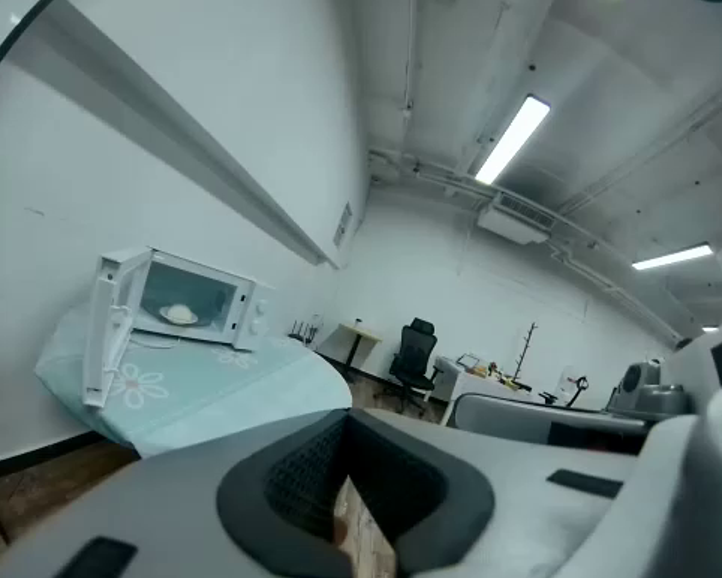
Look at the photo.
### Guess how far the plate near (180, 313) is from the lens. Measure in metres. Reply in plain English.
Depth: 0.60 m.

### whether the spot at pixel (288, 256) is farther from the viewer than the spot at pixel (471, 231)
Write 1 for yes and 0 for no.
0

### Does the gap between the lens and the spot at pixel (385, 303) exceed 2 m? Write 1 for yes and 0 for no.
1

